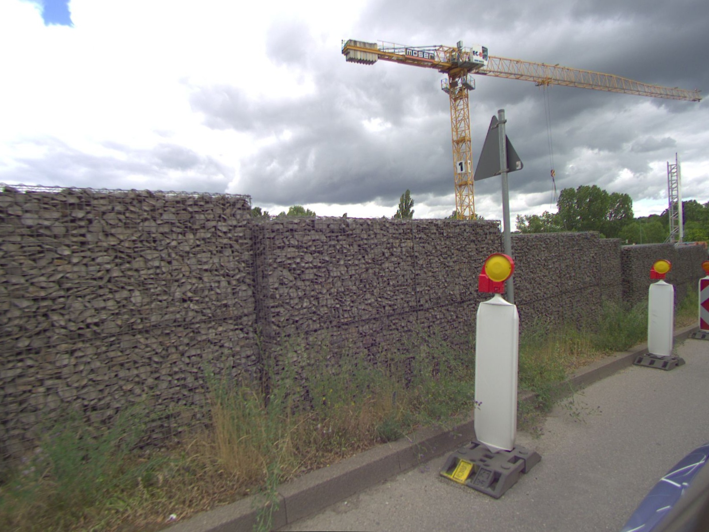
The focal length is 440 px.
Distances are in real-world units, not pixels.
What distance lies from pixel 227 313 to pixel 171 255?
2.18 feet

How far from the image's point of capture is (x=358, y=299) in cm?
447

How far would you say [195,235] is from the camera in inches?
137

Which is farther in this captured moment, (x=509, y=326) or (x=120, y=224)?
(x=509, y=326)

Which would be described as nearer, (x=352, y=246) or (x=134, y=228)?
(x=134, y=228)

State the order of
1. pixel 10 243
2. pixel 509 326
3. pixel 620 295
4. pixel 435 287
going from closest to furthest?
pixel 10 243
pixel 435 287
pixel 509 326
pixel 620 295

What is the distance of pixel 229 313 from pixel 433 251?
8.82ft

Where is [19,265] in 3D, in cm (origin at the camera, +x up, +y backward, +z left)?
(0, -263, 211)

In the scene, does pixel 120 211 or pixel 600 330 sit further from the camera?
pixel 600 330

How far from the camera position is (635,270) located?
35.1ft

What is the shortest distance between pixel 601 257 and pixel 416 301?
5803mm

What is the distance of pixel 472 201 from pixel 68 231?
52164 mm

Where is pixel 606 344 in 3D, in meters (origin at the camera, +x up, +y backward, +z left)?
(-1.22, -7.45, -4.05)

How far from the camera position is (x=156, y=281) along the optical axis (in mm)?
3265

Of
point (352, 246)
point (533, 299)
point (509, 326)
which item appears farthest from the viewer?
point (533, 299)

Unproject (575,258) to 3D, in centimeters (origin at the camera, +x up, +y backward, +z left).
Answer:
(14, -829, -400)

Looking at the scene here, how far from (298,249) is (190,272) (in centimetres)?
98

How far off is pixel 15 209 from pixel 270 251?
1.84 metres

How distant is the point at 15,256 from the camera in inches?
103

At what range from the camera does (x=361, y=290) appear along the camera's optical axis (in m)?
4.55

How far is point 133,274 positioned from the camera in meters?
3.14

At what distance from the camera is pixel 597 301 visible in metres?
8.94

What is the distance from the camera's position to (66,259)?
2812mm
